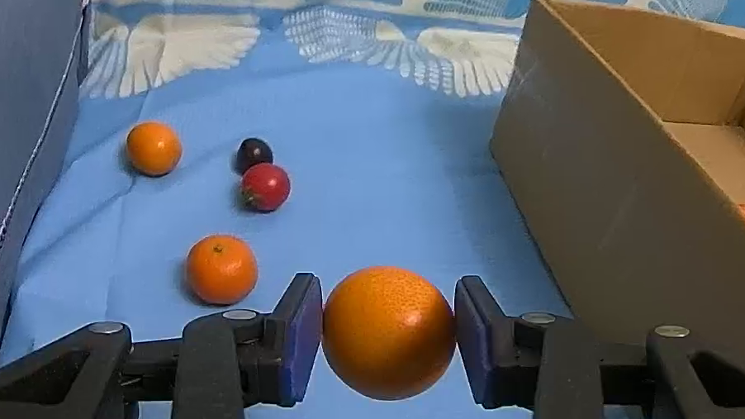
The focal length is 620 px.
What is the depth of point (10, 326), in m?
0.26
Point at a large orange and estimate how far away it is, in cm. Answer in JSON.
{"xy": [389, 330], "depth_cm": 13.5}
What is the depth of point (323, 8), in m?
0.63
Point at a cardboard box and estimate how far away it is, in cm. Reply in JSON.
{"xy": [616, 184], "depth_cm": 33.3}
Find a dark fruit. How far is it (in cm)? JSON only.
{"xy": [254, 153], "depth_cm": 41.3}
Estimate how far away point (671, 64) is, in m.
0.50
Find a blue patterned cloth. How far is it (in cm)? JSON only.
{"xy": [377, 118], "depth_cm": 50.6}
